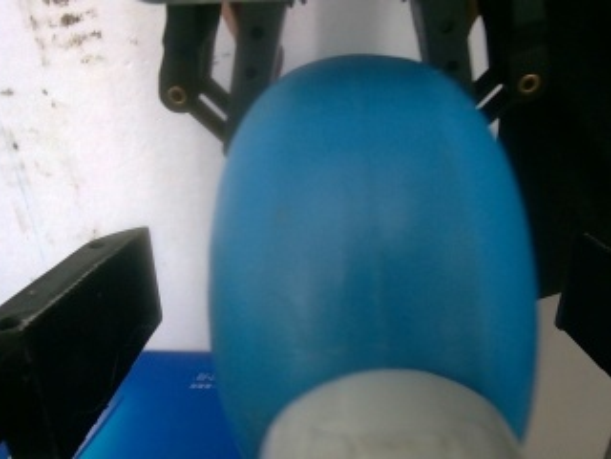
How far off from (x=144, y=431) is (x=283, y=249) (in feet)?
0.70

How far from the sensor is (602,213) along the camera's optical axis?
0.34 m

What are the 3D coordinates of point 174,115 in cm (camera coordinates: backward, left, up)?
(-24.7, 7.7, 6.7)

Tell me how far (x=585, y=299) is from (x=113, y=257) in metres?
0.10

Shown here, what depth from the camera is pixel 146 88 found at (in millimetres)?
242

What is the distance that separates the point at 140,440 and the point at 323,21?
25.0 centimetres

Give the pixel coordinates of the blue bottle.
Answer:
(373,259)

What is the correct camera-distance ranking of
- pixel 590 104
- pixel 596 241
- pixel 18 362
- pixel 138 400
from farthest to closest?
pixel 590 104 → pixel 138 400 → pixel 596 241 → pixel 18 362

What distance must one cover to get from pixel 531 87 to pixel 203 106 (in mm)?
92

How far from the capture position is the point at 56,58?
0.787 feet

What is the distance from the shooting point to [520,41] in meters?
0.10

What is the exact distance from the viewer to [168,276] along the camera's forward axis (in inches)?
11.23

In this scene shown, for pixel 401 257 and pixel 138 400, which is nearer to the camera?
pixel 401 257

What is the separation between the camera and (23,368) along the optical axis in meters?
0.06

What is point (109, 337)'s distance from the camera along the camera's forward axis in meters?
0.08

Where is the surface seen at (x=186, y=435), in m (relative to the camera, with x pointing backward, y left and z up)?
(-0.232, 0.067, -0.115)

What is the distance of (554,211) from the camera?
337mm
